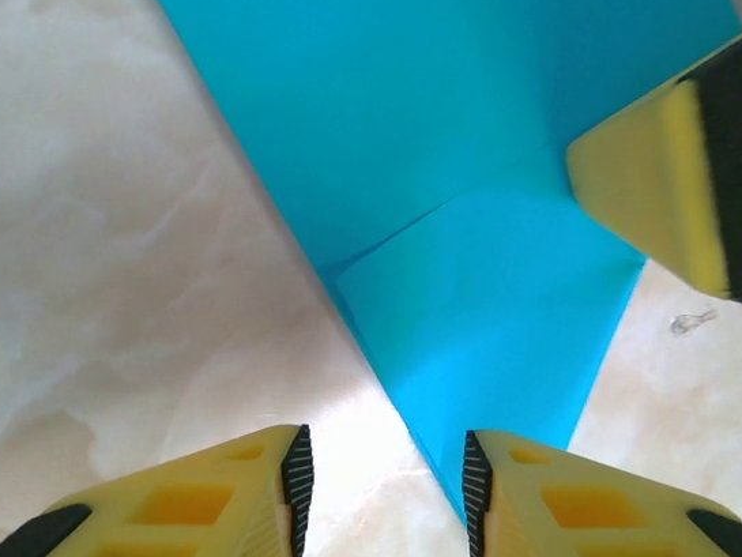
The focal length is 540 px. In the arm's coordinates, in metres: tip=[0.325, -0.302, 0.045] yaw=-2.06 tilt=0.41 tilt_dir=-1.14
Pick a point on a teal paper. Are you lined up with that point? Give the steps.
Teal paper: at (403, 76)
Spot straight below the gripper: (354, 388)
Gap right in the image ~ 0.010 m
Gap up in the image ~ 0.070 m
Image right, in the arm's axes = (cos(yaw), sin(yaw)) = (cos(-2.06), sin(-2.06)) = (-0.470, -0.883)
Image up, in the arm's axes = (-sin(yaw), cos(yaw)) = (0.883, -0.470)
Move = gap right * image right + gap up * image up = 0.010 * (-0.470, -0.883) + 0.070 * (0.883, -0.470) = (0.057, -0.042) m
Target = tip + move = (0.325, -0.302) + (0.057, -0.042) = (0.382, -0.344) m
Length of the move = sqrt(0.057**2 + (-0.042)**2) = 0.071 m
Lined up (within 0.02 m)? 0.071 >= 0.02, so no
